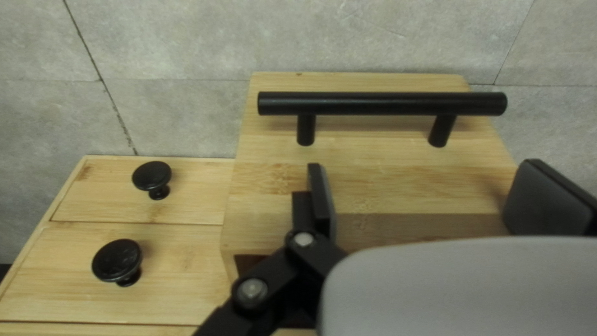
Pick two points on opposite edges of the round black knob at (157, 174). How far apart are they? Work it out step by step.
True size: about 2.9 cm
Edges: (145, 190), (166, 163)
Size in the image = sqrt((166 - 145)^2 + (190 - 163)^2) = 34 px
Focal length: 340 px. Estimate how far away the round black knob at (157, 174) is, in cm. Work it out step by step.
Depth = focal length * true size / size in the image = 340 * 2.9 / 34 = 29.0 cm
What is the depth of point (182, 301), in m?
0.223
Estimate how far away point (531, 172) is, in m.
0.138
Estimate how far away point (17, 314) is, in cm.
21.6
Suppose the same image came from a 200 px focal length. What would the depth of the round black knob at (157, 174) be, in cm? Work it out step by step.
Depth = focal length * true size / size in the image = 200 * 2.9 / 34 = 17.1 cm
